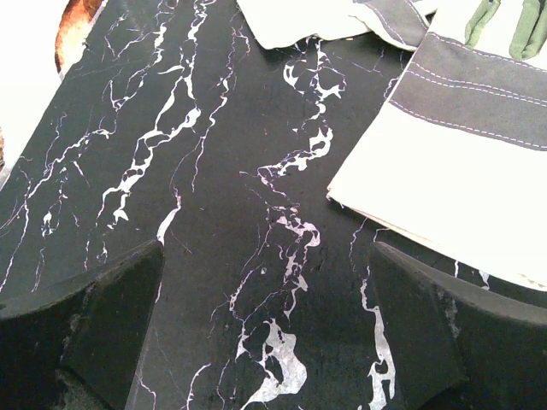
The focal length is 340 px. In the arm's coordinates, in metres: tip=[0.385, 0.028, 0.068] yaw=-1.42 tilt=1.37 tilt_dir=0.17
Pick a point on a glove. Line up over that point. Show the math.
Glove: at (279, 23)
Spot straight below the gripper: (275, 286)
Error right in the image ~ 0.005 m
Error up in the image ~ 0.229 m
Image right, in the arm's axes = (cos(yaw), sin(yaw)) = (cos(-1.42), sin(-1.42)) = (0.150, -0.989)
Image up, in the arm's axes = (-sin(yaw), cos(yaw)) = (0.989, 0.150)
Move = error right * image right + error up * image up = 0.005 * (0.150, -0.989) + 0.229 * (0.989, 0.150) = (0.227, 0.029) m
Target = tip + move = (0.385, 0.028) + (0.227, 0.029) = (0.612, 0.057) m
Length of the move = sqrt(0.227**2 + 0.029**2) = 0.229 m
Lined up before moving (within 0.02 m)? 0.229 >= 0.02, so no
